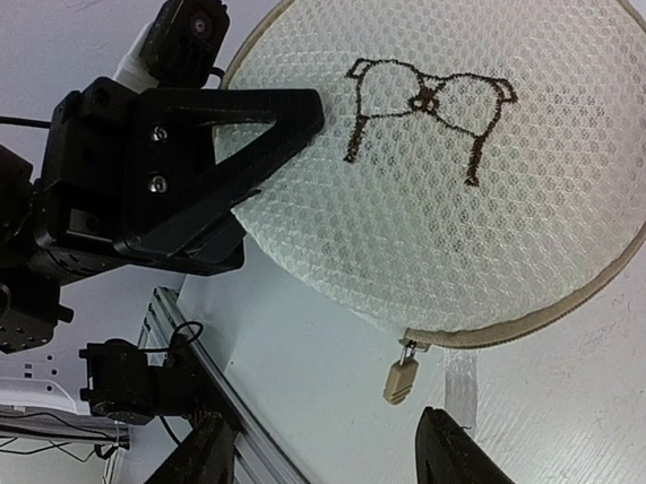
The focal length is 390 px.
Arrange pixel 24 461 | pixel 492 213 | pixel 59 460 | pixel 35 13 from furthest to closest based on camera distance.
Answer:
1. pixel 59 460
2. pixel 24 461
3. pixel 35 13
4. pixel 492 213

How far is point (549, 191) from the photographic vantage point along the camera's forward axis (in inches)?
3.68

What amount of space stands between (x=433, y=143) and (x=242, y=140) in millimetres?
67

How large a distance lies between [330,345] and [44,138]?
0.451 m

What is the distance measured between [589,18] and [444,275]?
0.327ft

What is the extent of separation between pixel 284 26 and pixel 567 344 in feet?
0.771

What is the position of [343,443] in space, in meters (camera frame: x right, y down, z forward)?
(0.017, 0.173, 0.303)

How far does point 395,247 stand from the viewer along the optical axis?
4.20 inches

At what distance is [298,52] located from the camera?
0.134 meters

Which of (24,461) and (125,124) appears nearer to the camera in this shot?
(125,124)

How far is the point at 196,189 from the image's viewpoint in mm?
125

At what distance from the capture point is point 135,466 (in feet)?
1.840

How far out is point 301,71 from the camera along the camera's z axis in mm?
132

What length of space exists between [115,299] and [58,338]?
129 millimetres

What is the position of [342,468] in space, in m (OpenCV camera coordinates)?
(0.016, 0.195, 0.297)

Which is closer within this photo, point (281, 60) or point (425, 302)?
point (425, 302)

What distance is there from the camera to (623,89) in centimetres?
8.7

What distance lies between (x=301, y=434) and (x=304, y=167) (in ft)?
0.980

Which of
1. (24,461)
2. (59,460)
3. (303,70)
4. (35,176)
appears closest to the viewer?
(303,70)

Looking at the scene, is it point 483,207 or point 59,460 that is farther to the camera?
point 59,460

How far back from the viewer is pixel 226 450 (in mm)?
95

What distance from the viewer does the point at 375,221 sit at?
0.110 metres

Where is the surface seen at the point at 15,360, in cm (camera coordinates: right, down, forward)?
(-31.9, 12.4, 30.4)
